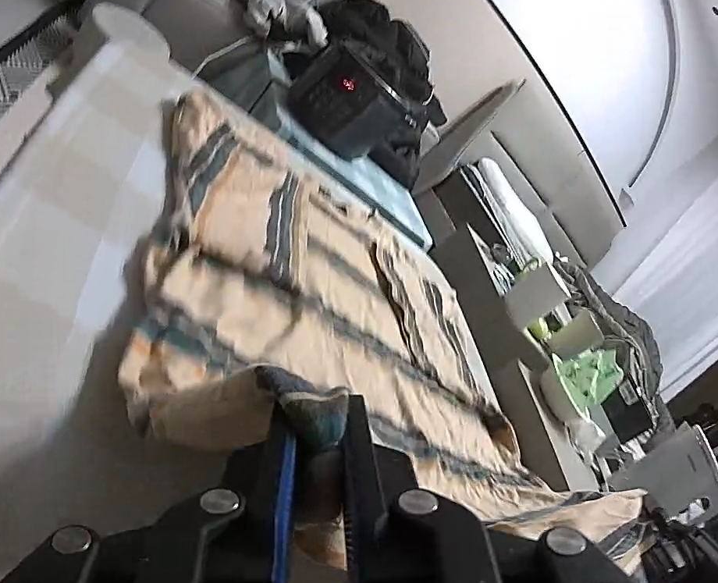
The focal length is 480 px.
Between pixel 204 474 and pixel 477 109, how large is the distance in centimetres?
326.8

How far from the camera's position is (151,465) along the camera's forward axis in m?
0.229

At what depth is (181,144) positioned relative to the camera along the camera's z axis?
439 mm

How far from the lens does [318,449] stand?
0.345ft

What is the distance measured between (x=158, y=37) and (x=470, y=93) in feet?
7.024

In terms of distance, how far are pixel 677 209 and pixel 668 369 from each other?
149.0 centimetres

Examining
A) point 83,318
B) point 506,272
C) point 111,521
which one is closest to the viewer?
point 111,521

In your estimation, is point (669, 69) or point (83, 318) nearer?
point (83, 318)

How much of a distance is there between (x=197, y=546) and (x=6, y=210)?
28.0cm

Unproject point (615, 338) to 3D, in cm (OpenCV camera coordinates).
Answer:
(157.5, 29.0, 261.9)

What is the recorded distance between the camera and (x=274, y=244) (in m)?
0.466

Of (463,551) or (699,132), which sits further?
(699,132)

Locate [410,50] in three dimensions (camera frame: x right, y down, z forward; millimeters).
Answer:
(273, -1190, 2147)

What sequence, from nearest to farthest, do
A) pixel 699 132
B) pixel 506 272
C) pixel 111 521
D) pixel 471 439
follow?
pixel 111 521
pixel 471 439
pixel 506 272
pixel 699 132

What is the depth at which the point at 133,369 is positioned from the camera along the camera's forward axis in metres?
0.249

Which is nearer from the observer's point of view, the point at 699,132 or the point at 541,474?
the point at 541,474

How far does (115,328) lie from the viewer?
0.878 ft

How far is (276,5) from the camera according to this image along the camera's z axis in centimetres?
150.3

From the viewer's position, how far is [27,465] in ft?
0.566

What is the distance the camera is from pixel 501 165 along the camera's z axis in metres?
3.235

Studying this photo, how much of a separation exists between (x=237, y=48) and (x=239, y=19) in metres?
0.116

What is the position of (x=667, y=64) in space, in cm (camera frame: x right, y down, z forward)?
(249.5, -176.6, 289.5)
